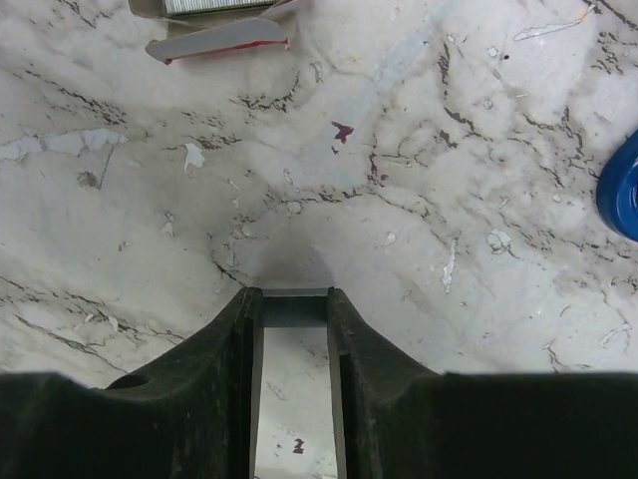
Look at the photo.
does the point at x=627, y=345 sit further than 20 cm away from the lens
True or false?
False.
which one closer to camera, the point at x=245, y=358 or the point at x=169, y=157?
The point at x=245, y=358.
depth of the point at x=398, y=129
12.8 cm.
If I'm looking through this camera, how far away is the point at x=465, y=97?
12.3 cm.
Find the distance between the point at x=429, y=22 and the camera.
11.6 cm.
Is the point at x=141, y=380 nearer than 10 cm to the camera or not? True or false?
True.
